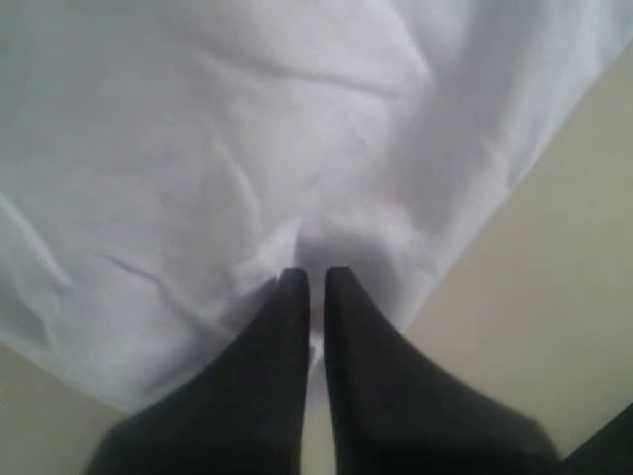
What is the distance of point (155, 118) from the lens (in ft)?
0.398

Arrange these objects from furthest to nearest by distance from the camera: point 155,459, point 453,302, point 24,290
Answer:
point 453,302, point 24,290, point 155,459

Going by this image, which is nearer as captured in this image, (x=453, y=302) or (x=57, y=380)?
(x=57, y=380)

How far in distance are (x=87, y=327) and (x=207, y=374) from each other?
2.83 inches

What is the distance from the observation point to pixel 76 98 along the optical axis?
0.377 feet

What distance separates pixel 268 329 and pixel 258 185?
0.052 meters

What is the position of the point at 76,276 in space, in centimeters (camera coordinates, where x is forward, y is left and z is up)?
(12.8, 6.2, -1.6)

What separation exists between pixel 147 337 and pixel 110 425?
0.029 meters

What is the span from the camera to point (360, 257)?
147mm

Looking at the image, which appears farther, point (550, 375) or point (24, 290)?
point (550, 375)

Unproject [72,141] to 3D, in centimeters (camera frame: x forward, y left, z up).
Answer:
(11.8, 5.8, 1.8)

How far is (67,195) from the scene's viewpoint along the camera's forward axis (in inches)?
4.81

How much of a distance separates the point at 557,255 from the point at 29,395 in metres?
0.169

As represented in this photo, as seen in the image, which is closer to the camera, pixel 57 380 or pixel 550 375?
pixel 57 380

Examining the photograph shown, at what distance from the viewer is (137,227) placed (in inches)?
5.09

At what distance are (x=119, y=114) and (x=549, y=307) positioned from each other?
0.510 feet

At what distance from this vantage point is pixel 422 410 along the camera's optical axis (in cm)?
6.5

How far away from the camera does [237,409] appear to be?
6.3 cm

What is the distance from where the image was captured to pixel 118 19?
4.42 inches

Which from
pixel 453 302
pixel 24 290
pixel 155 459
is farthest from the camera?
pixel 453 302

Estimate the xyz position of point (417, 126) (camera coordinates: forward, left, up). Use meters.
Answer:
(0.142, -0.030, 0.026)

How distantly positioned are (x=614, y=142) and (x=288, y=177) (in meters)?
0.109

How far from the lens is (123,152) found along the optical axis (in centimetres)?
12.2
